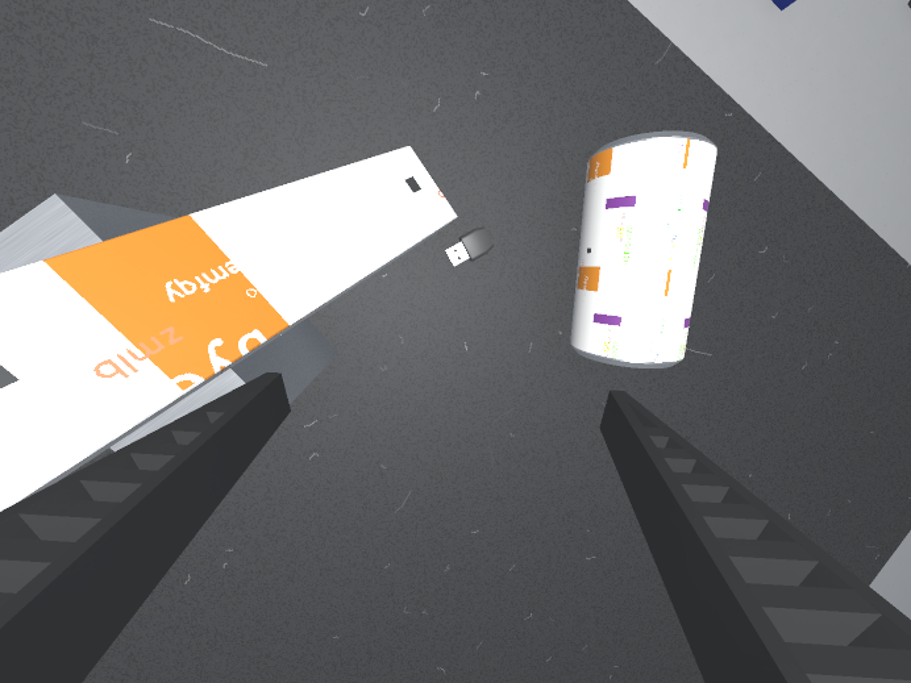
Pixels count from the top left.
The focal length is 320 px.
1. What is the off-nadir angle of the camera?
Approximately 14°.
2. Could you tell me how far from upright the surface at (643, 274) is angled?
Approximately 64°.
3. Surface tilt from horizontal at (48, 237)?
Approximately 0°.
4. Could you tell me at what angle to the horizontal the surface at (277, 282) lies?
Approximately 42°.
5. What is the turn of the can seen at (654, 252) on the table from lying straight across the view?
Approximately 88°.
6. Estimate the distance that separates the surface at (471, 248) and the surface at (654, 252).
Approximately 10.3 centimeters.
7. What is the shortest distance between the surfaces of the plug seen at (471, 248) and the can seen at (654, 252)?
Approximately 5.4 centimeters.
